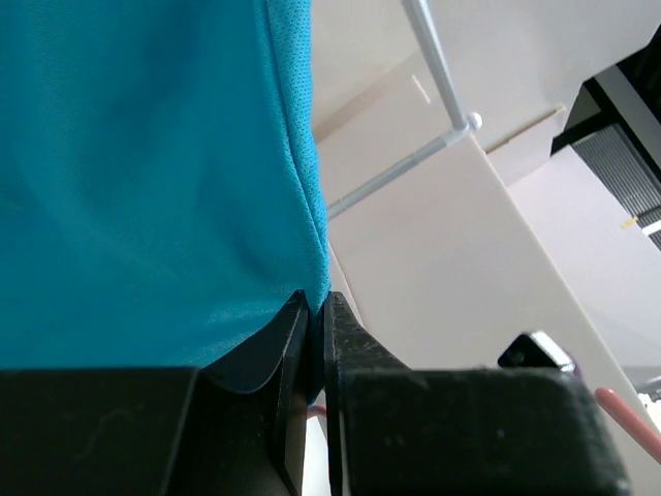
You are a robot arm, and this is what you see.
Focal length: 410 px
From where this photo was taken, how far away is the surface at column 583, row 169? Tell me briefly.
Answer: It's 1.860 m away.
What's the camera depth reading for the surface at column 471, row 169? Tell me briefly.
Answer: About 0.806 m.
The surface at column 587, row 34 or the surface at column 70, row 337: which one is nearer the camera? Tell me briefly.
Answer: The surface at column 70, row 337, by the look of it.
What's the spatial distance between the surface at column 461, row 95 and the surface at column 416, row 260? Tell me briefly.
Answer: 0.559 m
